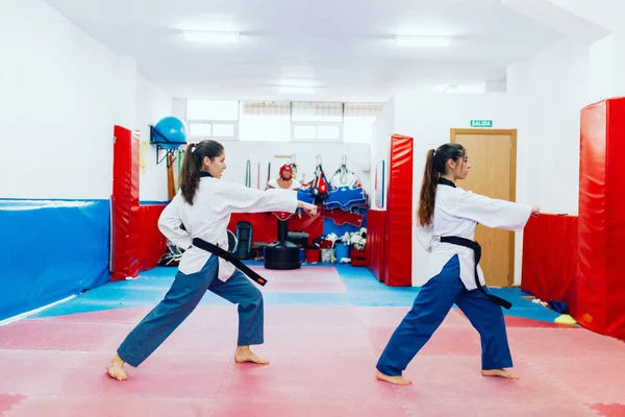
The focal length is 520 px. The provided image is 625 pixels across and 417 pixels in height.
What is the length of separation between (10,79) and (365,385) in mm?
3850

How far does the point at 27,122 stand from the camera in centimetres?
470

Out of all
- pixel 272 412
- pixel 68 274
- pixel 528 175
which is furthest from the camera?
pixel 528 175

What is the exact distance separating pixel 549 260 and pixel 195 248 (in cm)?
418

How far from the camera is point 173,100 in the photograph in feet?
32.8

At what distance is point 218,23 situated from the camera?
18.7 ft

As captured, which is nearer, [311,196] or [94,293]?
[94,293]

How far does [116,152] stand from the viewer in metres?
6.67

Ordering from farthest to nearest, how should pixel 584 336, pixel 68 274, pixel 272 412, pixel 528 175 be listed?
1. pixel 528 175
2. pixel 68 274
3. pixel 584 336
4. pixel 272 412

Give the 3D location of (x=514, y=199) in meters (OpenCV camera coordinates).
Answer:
(2.54, -0.11, 6.56)

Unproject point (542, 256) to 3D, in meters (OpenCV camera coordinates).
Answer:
(2.55, 0.54, 5.79)

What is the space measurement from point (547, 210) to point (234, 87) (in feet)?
17.5

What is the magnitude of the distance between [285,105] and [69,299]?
5.94m

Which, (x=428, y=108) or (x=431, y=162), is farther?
(x=428, y=108)

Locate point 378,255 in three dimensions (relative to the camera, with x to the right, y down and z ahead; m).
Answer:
(0.92, 0.66, 7.23)

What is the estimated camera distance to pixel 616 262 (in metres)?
4.12

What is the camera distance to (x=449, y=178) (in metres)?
2.95

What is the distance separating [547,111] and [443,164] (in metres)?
3.74

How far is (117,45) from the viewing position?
21.4 feet

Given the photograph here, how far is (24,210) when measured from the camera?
455cm

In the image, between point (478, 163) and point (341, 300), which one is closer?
point (341, 300)

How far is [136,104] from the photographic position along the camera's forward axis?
25.8 feet

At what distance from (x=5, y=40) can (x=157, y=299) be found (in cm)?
276
